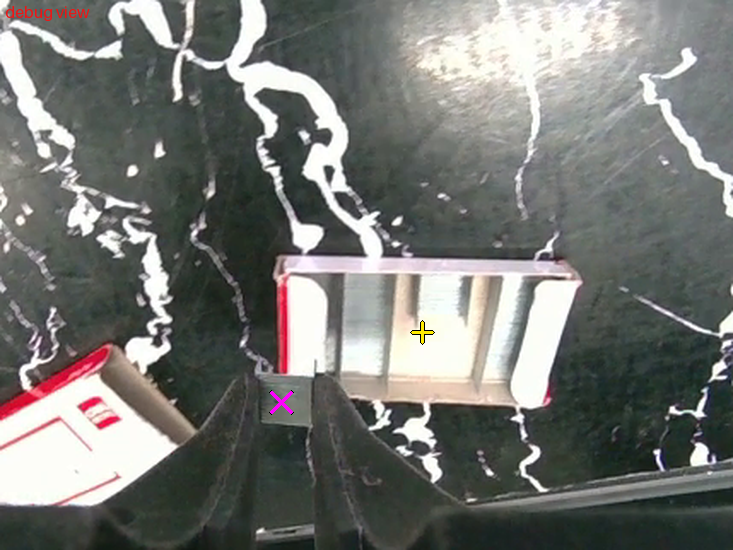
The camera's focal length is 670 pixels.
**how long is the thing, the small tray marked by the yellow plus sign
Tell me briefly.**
around 0.07m

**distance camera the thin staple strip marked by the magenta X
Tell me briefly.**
0.15m from the camera.

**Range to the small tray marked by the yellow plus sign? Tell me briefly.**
0.17m.

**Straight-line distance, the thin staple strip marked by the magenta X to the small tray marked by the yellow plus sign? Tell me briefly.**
~0.04m

